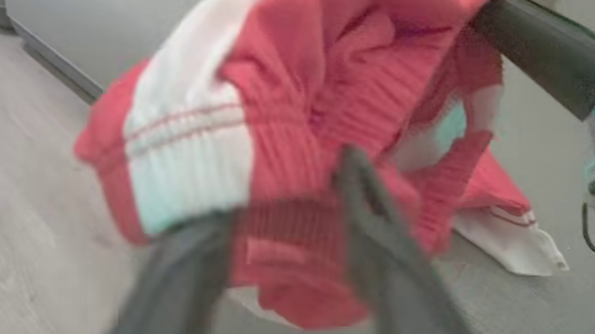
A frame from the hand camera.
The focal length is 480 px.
**Question:** From this vantage point, how far off is the spot at pixel <498, 245> (centimetres)?
**Answer:** around 45.5cm

**Question:** The spot at pixel <15, 150>: more than 70cm from the lens or not? Reply YES or NO.
**Answer:** YES

**Question:** In terms of depth, which comes first from the camera: the spot at pixel <33, 5> or the spot at pixel <483, 280>?
**Answer:** the spot at pixel <483, 280>

